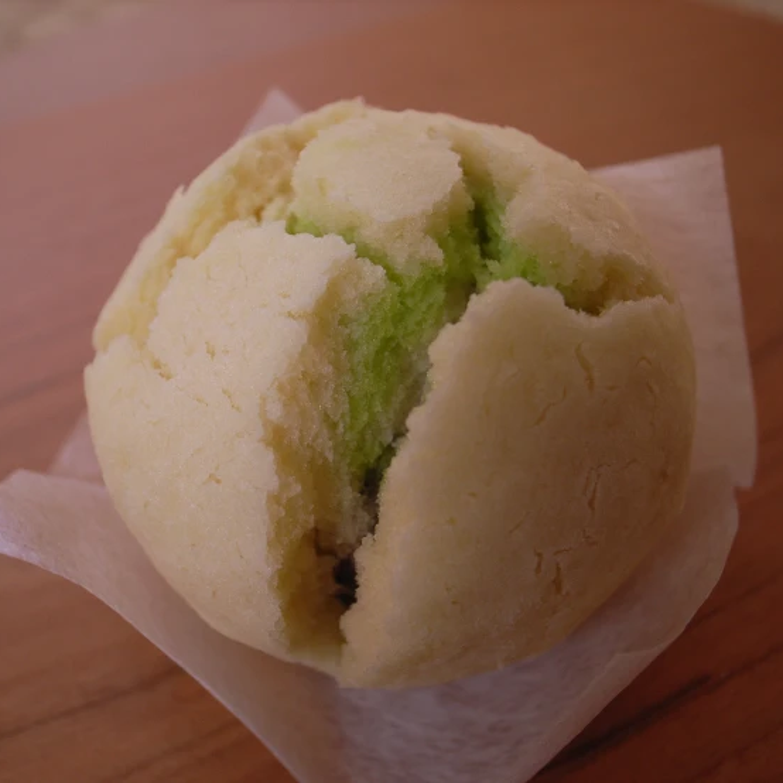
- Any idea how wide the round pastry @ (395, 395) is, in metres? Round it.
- Around 0.07 m, I'd say.
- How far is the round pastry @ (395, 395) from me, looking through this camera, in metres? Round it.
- Around 0.14 m.
